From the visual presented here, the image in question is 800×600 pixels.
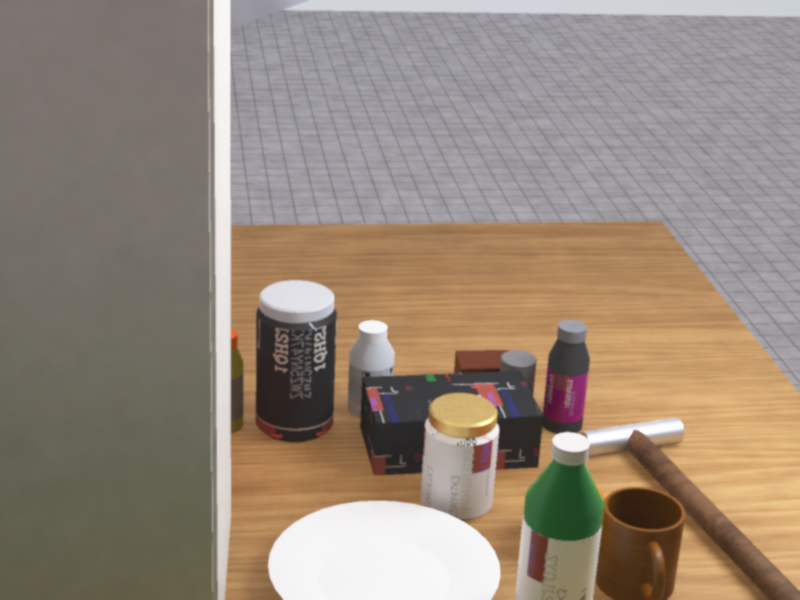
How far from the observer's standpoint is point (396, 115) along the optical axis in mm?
4587

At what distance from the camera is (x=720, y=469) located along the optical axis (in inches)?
59.18

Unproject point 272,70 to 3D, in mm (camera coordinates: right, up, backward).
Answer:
(-435, 783, -4977)

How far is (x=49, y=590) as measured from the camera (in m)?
1.11

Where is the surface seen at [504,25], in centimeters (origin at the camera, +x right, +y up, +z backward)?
(40.8, 107.2, -569.3)

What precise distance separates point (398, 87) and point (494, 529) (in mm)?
3604

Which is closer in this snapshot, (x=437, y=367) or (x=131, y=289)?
(x=131, y=289)

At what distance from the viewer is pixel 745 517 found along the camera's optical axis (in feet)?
4.67

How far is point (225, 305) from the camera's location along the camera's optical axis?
1185mm

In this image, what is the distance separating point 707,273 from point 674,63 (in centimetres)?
193.1

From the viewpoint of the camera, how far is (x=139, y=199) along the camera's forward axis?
0.98 meters

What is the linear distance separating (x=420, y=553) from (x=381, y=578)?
0.177ft

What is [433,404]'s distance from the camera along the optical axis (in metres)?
1.38

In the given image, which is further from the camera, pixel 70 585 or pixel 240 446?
pixel 240 446

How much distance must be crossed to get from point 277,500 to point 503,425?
0.24m

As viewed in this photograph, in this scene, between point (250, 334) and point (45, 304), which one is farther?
point (250, 334)

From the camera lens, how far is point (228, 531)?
1329mm
